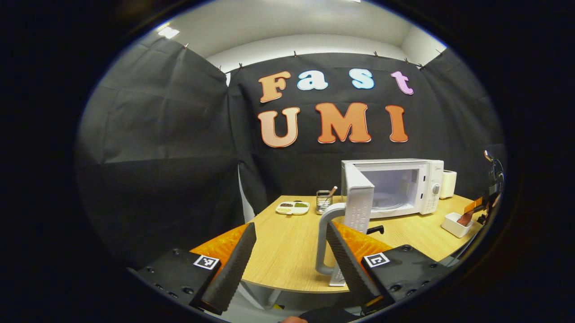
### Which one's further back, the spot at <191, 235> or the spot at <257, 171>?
the spot at <257, 171>

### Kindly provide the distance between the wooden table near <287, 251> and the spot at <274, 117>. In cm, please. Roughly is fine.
~96 cm

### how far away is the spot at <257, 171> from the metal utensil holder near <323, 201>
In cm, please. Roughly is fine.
~69 cm

